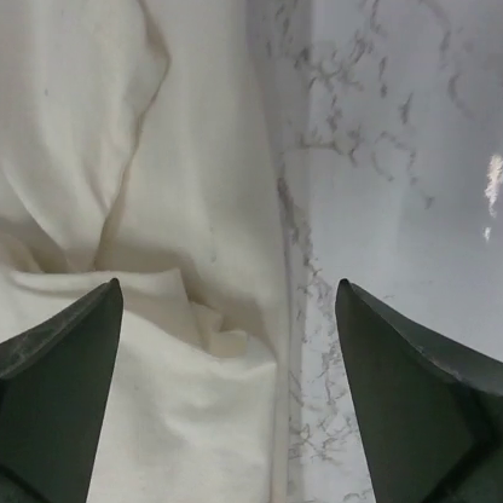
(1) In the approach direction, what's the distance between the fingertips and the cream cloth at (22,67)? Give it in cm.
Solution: 11cm
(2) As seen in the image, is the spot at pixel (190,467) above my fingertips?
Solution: No
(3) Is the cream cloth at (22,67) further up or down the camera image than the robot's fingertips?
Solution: Up
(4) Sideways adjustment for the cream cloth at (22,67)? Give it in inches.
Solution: Left: 4in
